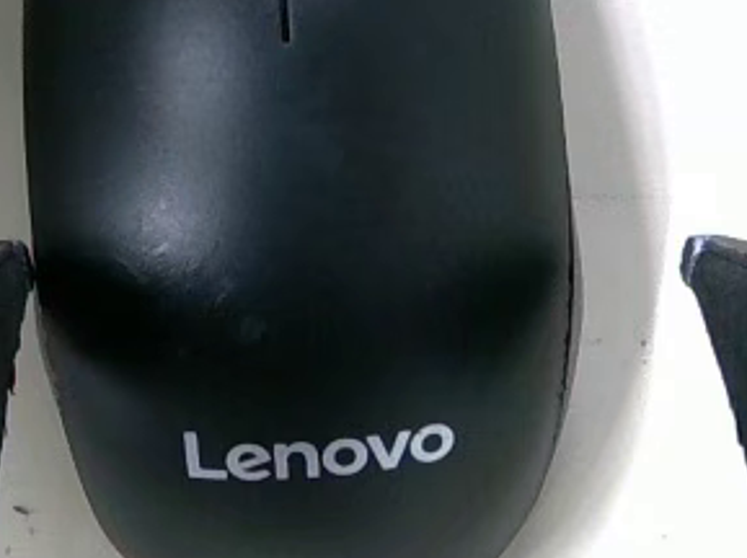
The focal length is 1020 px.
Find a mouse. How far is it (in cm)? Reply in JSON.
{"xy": [298, 182], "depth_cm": 9.9}
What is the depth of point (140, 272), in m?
0.101
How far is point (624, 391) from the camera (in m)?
0.122
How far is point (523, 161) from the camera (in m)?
0.106
